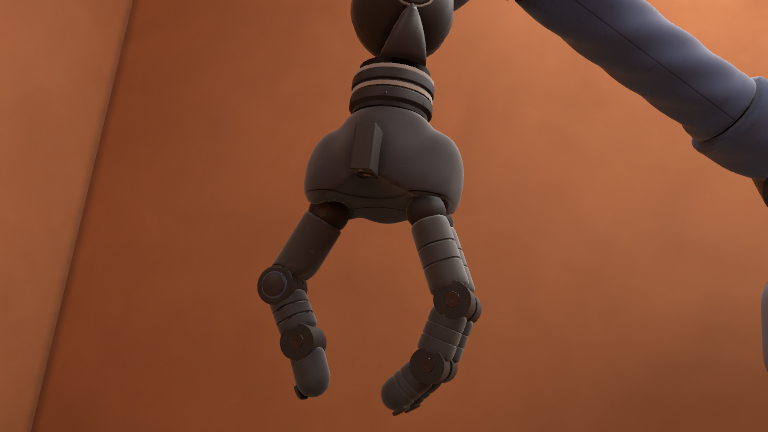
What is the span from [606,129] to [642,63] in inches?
37.63

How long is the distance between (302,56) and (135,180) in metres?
0.759

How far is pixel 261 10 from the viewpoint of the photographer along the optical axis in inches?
87.43

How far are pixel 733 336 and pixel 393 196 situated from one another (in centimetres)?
148.7

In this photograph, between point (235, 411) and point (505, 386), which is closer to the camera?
point (505, 386)

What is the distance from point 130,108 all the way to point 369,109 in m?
2.122

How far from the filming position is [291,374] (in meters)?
1.832

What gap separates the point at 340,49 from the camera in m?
2.084

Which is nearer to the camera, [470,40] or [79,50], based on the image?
[470,40]

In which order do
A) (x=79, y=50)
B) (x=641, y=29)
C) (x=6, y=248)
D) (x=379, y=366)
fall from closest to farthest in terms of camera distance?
(x=641, y=29) < (x=379, y=366) < (x=6, y=248) < (x=79, y=50)

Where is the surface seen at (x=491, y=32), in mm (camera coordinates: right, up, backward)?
(350, 598, -1944)

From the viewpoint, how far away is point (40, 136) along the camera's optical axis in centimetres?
201.4

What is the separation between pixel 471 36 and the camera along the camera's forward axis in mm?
1960

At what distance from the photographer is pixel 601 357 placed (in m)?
1.610

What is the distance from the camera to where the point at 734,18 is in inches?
68.68

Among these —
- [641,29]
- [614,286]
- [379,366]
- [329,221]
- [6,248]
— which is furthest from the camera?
[6,248]

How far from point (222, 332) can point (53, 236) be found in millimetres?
718

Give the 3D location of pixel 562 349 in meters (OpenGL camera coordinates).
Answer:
(0.491, -0.367, -1.642)

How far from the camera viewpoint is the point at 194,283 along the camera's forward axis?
2.004 meters

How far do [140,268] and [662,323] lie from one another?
1.666m

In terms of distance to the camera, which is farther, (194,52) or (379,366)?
(194,52)

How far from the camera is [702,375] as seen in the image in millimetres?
1535

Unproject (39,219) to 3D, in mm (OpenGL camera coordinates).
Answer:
(-1169, -12, -2025)
